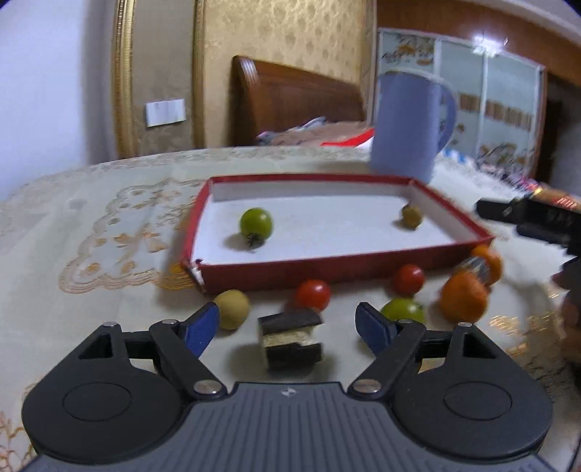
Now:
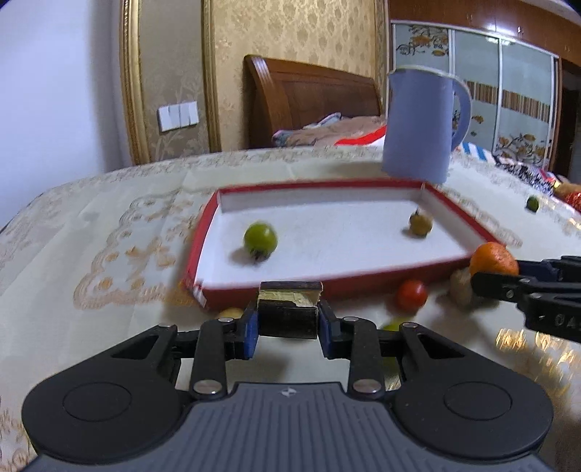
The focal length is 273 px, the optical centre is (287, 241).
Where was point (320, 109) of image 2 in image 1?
[304, 113]
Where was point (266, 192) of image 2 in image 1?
[259, 183]
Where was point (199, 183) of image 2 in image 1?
[188, 175]
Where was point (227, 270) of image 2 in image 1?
[223, 254]
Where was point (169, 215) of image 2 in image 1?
[158, 204]
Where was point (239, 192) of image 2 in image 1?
[231, 182]
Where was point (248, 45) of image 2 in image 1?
[236, 46]
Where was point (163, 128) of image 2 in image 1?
[150, 124]
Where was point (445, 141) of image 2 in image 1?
[431, 142]
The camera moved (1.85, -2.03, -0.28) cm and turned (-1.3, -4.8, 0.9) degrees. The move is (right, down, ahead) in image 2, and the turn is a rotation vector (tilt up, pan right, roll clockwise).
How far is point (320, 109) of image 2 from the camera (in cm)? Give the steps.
In image 1: (304, 113)
Lens distortion: too large to triangulate
Depth ~ 156.6 cm
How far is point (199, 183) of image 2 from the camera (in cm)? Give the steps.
In image 1: (188, 175)
Lens distortion: too large to triangulate
Depth ~ 47.3 cm
